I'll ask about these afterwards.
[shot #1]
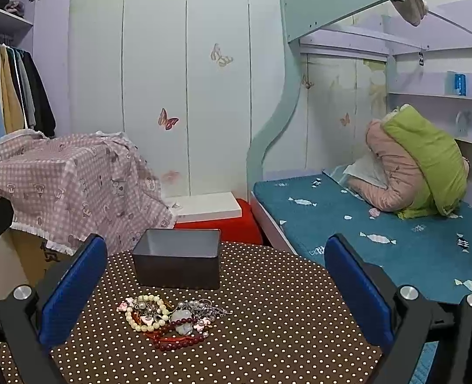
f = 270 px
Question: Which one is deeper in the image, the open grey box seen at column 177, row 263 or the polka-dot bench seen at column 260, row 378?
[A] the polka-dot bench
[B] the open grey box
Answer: B

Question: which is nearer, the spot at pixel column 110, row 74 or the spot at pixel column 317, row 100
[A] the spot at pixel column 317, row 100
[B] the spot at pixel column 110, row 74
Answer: B

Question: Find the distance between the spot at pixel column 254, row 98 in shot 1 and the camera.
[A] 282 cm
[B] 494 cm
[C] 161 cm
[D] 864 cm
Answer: C

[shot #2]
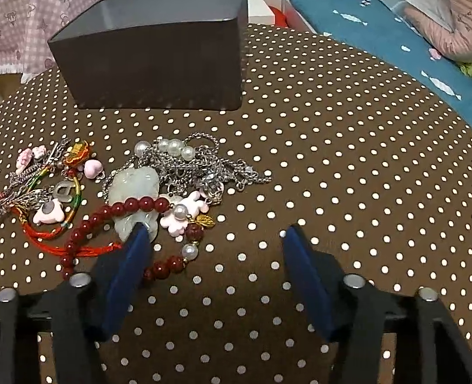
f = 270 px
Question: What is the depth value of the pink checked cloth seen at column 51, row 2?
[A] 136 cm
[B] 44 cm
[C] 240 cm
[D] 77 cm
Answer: B

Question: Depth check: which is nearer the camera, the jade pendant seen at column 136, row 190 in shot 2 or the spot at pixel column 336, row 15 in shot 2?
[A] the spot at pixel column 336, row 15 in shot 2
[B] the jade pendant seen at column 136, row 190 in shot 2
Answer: B

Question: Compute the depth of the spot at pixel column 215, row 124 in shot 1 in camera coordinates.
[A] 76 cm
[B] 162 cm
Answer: B

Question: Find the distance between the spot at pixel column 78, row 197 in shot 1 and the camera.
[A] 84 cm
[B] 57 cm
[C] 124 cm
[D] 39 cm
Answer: A

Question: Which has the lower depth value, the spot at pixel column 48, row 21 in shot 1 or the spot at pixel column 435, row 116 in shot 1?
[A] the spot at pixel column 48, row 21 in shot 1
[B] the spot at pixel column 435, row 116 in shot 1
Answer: A

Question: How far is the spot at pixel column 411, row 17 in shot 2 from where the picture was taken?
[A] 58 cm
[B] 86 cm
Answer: B

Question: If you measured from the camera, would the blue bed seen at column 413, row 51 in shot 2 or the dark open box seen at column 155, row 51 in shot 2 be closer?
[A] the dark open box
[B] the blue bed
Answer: A

